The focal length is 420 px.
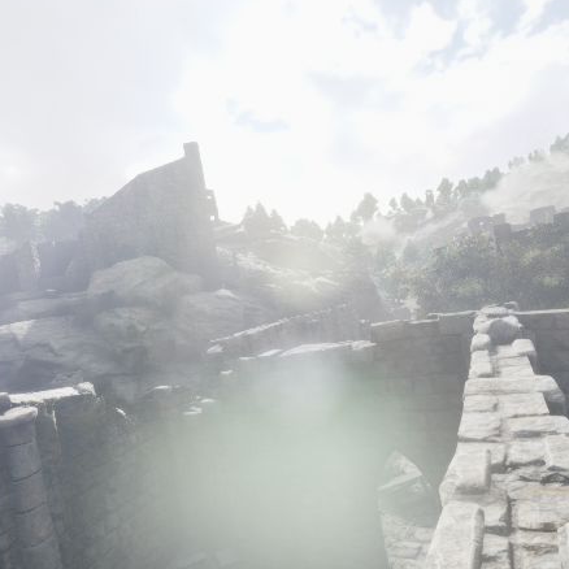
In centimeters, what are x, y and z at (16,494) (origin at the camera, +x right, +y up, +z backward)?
(-527, -416, -807)

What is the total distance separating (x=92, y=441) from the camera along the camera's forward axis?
10.2 m

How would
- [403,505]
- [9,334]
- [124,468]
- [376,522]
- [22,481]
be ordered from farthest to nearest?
1. [9,334]
2. [403,505]
3. [124,468]
4. [376,522]
5. [22,481]

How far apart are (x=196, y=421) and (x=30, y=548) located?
15.6 ft

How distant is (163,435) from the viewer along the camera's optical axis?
12.2 m

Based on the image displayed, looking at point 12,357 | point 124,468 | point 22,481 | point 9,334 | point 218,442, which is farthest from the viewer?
point 9,334

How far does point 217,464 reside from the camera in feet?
38.5

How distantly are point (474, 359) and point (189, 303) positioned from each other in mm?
26729

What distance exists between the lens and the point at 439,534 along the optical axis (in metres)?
1.70

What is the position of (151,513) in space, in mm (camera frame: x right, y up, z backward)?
(-3683, -6384, -11158)

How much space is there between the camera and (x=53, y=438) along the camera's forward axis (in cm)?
902

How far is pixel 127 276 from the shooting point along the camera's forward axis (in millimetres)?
32045

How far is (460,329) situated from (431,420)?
2.20 meters

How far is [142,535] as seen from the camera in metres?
10.8

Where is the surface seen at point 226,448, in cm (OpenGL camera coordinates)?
(-164, -473, -1157)

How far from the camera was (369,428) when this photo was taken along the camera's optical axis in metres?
9.59

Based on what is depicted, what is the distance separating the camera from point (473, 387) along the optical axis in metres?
3.75

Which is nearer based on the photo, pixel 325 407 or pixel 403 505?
pixel 325 407

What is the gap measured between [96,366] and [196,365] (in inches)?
247

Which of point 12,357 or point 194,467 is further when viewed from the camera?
point 12,357

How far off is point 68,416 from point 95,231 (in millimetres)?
29901

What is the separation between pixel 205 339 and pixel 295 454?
1930cm

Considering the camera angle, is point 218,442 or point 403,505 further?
point 403,505
